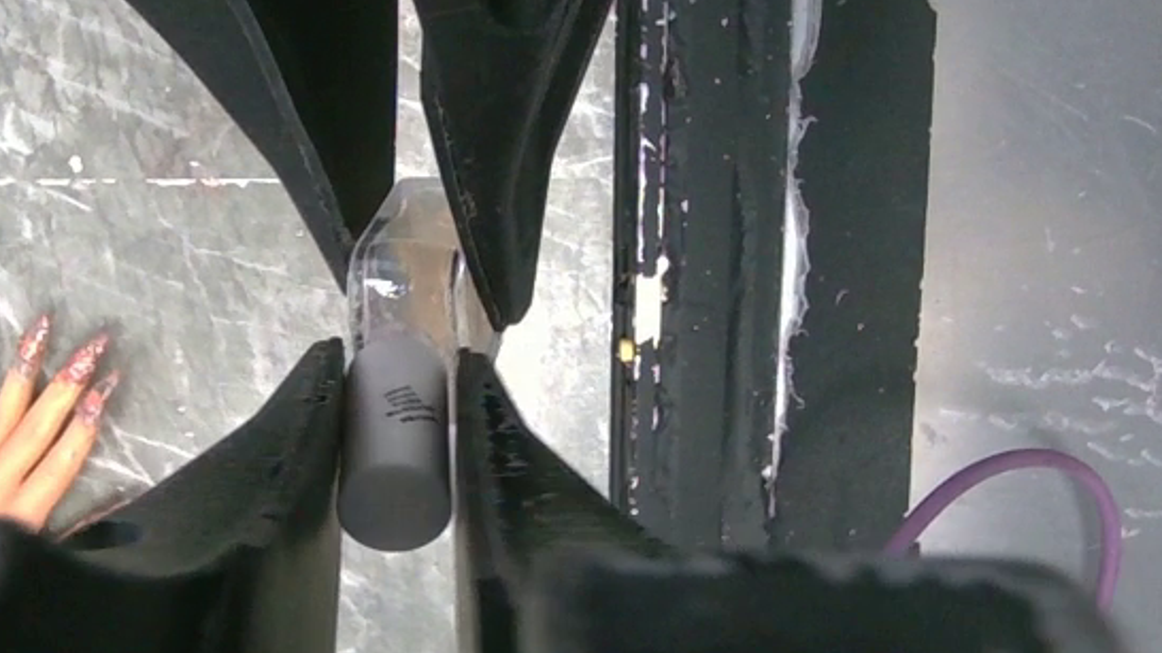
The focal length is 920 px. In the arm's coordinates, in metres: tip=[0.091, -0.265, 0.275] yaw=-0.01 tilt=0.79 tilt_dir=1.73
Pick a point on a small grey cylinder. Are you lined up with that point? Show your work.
Small grey cylinder: pixel (384, 371)
Where the gripper would land if lowered straight down: (533, 236)
Error right in the picture ≈ 0.001 m
Error up in the picture ≈ 0.004 m
Picture right, in the arm's axes = (cos(yaw), sin(yaw)) = (cos(-0.01), sin(-0.01)) = (1.000, -0.010)
Picture up, in the arm's axes = (-sin(yaw), cos(yaw)) = (0.010, 1.000)
Move = error right · picture right + error up · picture up = 0.001 · (1.000, -0.010) + 0.004 · (0.010, 1.000) = (0.001, 0.004) m
Target = tip + move = (0.091, -0.265) + (0.001, 0.004) = (0.092, -0.261) m
Distance to move = √(0.001² + 0.004²) = 0.004 m
Lined up (within 0.02 m)? 0.004 < 0.02, so yes
